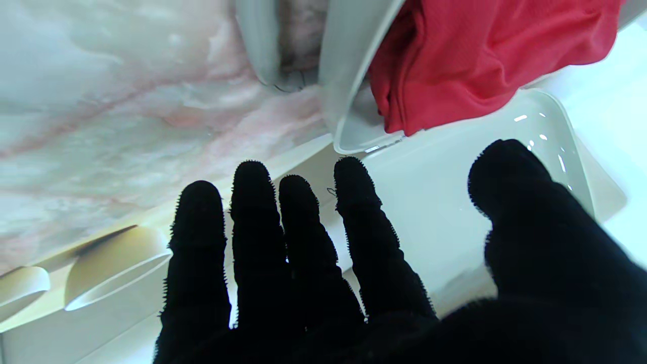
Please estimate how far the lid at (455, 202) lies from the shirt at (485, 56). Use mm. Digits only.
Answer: 219
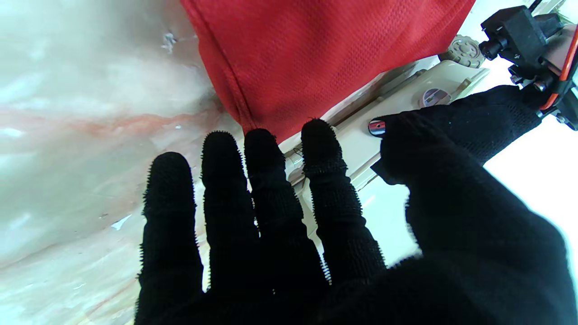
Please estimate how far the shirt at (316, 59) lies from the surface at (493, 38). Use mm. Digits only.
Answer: 202
